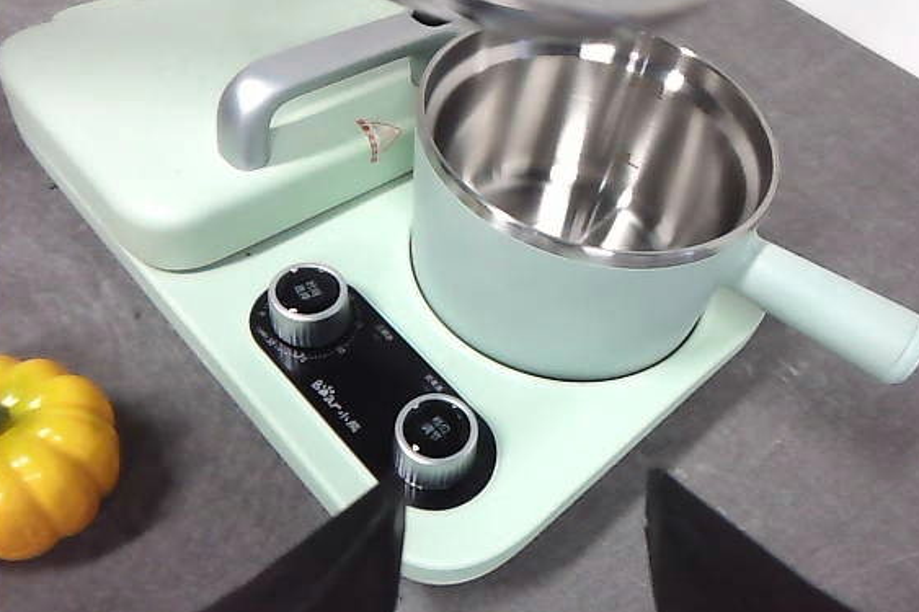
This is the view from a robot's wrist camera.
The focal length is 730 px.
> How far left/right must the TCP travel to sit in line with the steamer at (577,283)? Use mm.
Right 20 mm.
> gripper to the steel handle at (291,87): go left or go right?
Left.
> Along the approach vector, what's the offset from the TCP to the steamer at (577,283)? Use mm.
~162 mm.
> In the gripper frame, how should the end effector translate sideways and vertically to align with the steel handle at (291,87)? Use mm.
Left 101 mm, then up 51 mm.
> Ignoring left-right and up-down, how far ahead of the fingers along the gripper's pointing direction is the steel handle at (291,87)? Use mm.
~229 mm.
